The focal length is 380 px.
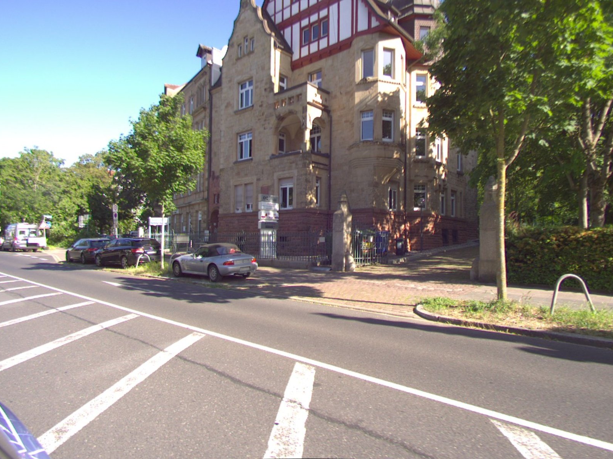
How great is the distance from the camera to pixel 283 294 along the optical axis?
1188 centimetres

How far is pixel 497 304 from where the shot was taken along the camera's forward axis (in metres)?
9.20

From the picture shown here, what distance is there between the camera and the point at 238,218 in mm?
26185

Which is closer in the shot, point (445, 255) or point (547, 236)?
point (547, 236)

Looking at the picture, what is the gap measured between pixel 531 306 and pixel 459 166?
922 inches

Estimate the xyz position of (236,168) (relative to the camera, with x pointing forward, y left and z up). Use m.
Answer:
(26.50, 4.83, 4.13)

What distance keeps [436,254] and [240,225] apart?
42.6 ft

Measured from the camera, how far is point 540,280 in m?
10.8

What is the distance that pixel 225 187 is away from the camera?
1081 inches

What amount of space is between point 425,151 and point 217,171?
16.6 metres

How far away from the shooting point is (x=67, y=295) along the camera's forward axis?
35.8 feet

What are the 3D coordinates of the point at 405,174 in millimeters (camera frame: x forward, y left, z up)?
(24316, -6319, 3376)

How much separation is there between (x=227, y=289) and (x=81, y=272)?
1199 cm

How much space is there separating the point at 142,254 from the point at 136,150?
484cm

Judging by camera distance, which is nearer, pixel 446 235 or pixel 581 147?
pixel 581 147

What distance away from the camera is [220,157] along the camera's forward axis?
31.4 metres

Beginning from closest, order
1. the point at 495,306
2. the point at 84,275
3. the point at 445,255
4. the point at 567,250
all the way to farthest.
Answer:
the point at 495,306, the point at 567,250, the point at 84,275, the point at 445,255

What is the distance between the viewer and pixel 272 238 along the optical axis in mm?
20103

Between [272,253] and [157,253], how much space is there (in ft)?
18.6

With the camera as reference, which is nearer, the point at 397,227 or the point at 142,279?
the point at 142,279

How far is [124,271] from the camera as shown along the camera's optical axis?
18776 mm

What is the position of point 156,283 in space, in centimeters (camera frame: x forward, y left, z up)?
(1526, 599, -208)

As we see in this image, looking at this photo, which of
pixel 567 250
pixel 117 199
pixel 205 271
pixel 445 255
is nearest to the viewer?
pixel 567 250
